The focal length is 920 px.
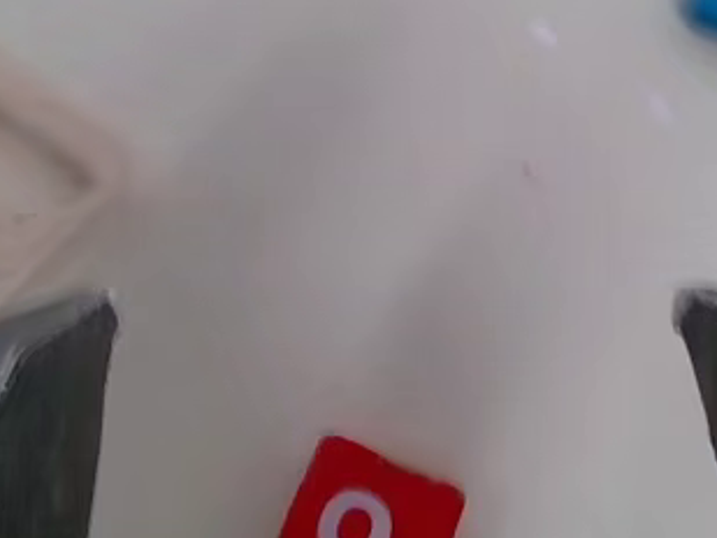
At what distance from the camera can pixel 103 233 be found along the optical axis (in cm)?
20.6

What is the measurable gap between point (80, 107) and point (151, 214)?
36 millimetres

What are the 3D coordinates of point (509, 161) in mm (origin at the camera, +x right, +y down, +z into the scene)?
(35, -25, 216)

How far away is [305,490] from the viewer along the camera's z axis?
0.171 m

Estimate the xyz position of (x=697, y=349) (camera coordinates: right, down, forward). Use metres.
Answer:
(0.037, 0.009, 0.101)

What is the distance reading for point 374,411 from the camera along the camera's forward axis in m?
0.188

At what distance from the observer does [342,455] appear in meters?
0.175

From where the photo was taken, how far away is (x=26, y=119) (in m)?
0.218

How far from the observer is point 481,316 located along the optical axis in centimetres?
19.8

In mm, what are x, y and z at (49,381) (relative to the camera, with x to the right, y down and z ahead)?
(-27, 10, 79)

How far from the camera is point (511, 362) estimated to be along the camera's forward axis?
19.3 cm

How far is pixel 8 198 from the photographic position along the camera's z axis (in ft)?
0.686

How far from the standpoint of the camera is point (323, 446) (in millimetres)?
176
